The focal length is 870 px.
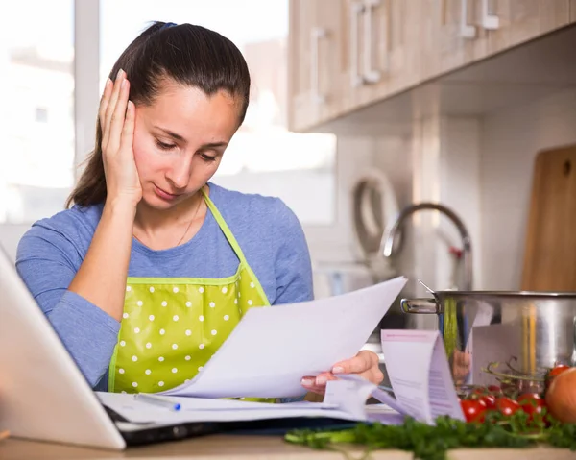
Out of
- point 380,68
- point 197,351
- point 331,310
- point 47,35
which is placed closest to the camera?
point 331,310

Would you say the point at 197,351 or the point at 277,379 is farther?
the point at 197,351

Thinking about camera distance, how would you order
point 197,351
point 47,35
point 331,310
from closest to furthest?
point 331,310 → point 197,351 → point 47,35

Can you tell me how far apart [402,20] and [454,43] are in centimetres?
42

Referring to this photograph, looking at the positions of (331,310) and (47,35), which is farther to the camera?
(47,35)

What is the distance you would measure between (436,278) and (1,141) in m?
1.65

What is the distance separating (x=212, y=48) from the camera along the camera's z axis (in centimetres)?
141

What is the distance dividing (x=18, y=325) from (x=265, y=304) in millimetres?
746

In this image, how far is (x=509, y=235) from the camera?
2729mm

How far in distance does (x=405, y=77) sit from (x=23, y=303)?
5.84 ft

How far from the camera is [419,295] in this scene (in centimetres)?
311

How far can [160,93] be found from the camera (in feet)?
4.36

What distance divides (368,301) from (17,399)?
1.19ft

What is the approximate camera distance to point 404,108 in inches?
109

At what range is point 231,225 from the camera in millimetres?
1533

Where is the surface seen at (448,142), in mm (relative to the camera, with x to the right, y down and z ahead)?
(549, -298, 2967)

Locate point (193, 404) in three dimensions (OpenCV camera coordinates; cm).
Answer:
(-10, 18, 89)

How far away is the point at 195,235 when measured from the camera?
150 centimetres

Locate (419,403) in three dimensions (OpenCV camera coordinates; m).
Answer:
(0.13, 0.17, 0.83)

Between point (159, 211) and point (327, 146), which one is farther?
point (327, 146)

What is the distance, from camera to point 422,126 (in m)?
3.09

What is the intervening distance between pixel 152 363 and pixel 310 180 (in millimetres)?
2235

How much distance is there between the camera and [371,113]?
2.86m
